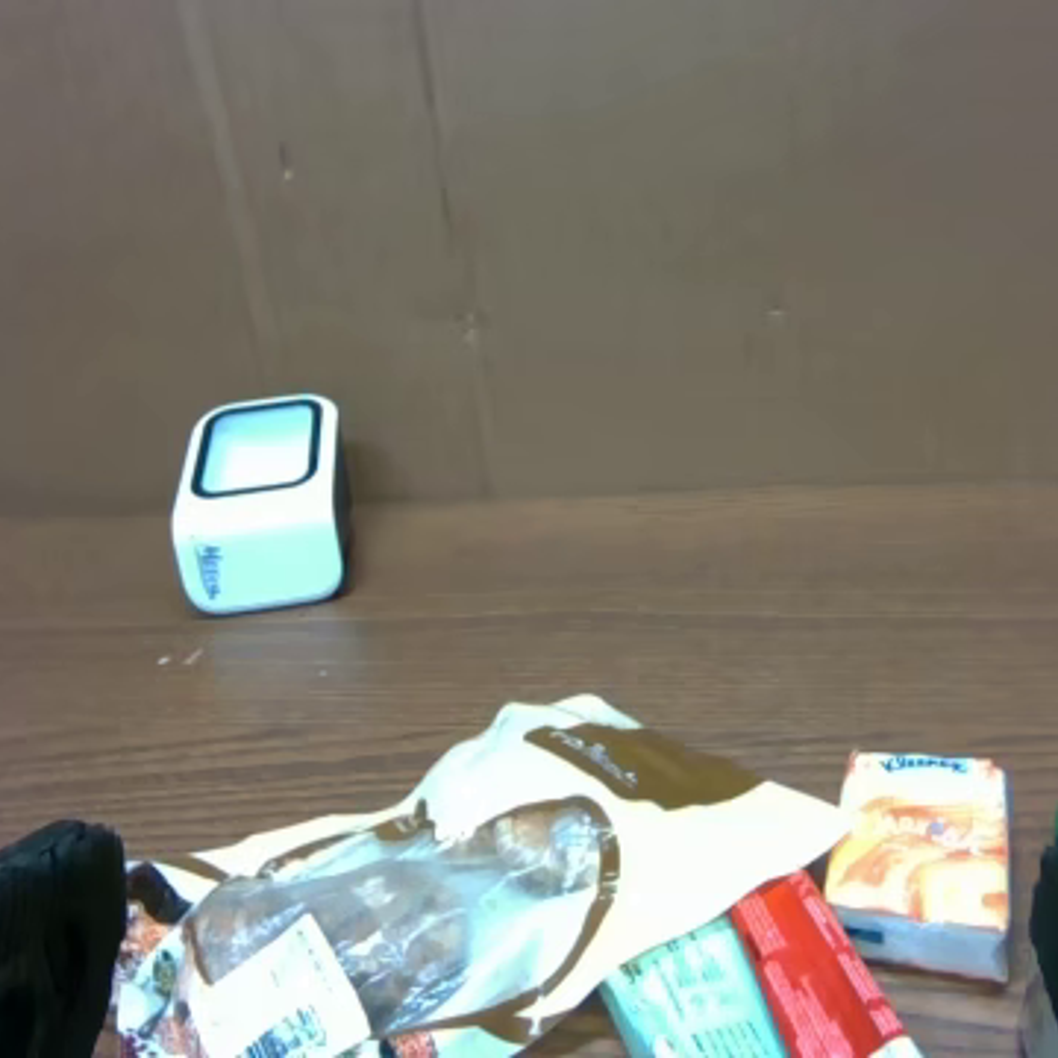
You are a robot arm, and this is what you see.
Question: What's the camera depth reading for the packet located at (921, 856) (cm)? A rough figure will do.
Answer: 30 centimeters.

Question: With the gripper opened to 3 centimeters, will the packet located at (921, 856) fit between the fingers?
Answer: No.

